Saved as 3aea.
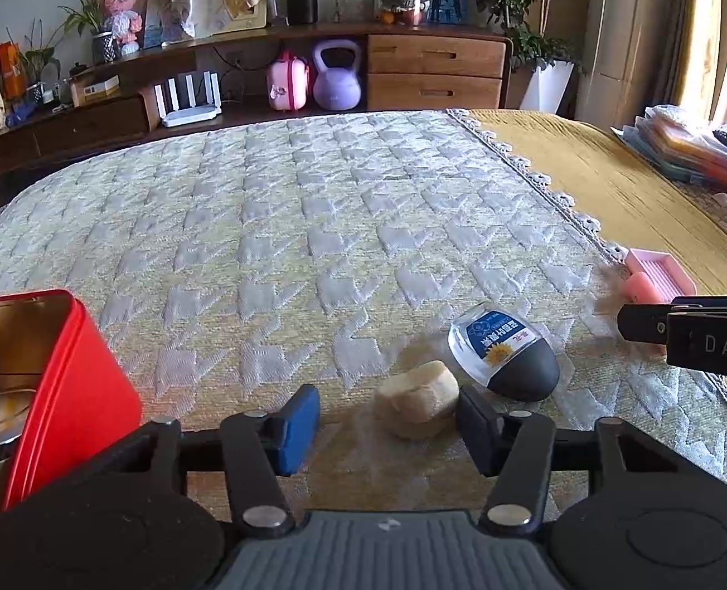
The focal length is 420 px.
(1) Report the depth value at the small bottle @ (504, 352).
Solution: 6.6 inches
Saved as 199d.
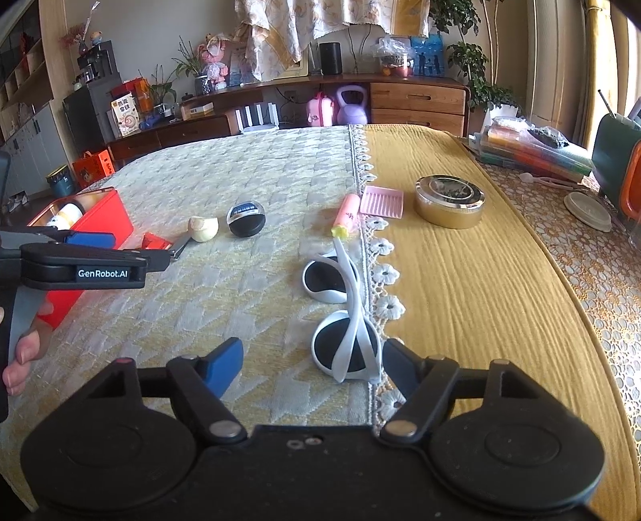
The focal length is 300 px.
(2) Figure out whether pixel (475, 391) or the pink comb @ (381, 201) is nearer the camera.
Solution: pixel (475, 391)
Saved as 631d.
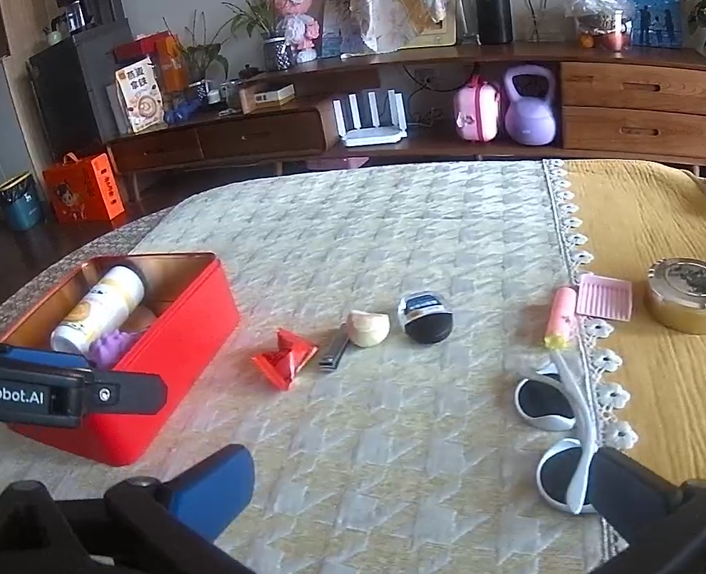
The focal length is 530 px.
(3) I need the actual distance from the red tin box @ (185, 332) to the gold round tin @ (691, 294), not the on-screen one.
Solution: 14.8 inches
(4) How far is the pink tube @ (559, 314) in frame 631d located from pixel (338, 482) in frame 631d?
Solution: 7.5 inches
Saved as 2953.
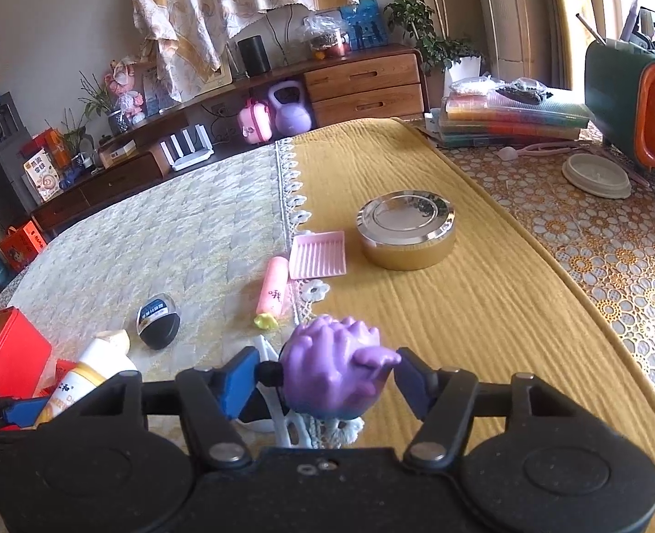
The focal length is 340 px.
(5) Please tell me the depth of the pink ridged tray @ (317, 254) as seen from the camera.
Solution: 10.5 inches
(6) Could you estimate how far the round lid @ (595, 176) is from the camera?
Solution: 10.5 inches
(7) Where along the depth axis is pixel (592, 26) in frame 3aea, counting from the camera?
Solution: 48.4 inches
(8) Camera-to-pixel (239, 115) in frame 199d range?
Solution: 64.1 inches
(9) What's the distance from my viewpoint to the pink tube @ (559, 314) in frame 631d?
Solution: 13.9 inches
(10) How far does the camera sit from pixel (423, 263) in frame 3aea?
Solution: 9.3 inches
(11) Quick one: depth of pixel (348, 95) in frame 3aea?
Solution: 53.6 inches
